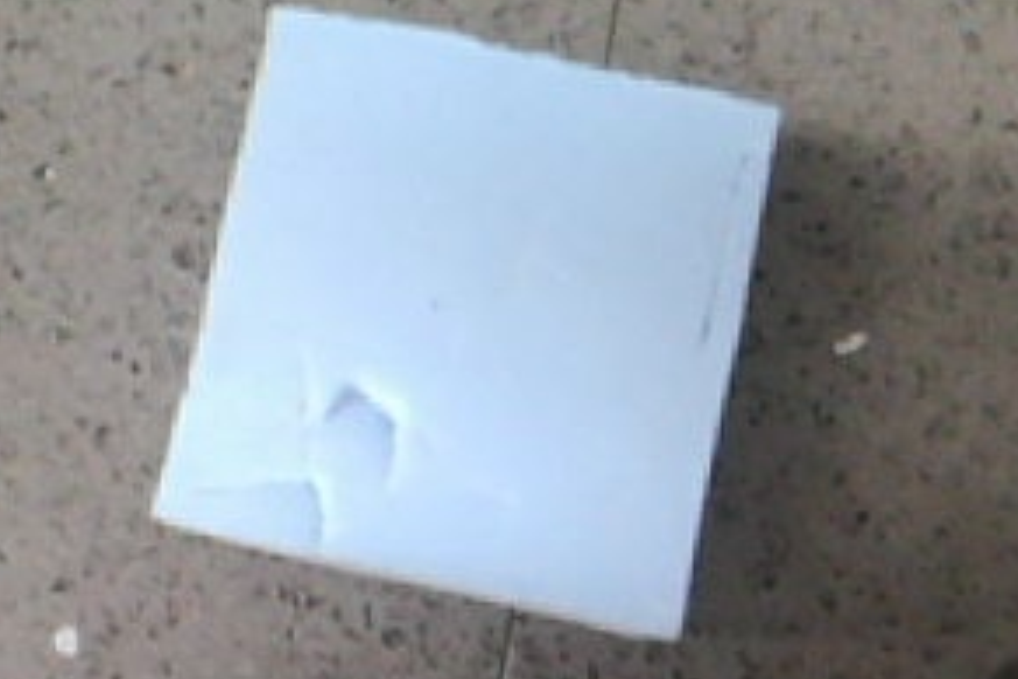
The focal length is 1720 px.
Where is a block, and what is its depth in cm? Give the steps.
Location: (463, 348)
Edges: (415, 583), (532, 53)
Apparent size = √((532 - 415)² + (583 - 53)²) = 543 px
Real size ≈ 6.2 cm
Distance = focal length × real size / apparent size = 1720 × 6.2 / 543 = 19.6 cm
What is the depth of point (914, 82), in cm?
25.7
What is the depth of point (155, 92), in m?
0.258
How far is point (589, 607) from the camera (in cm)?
18.8
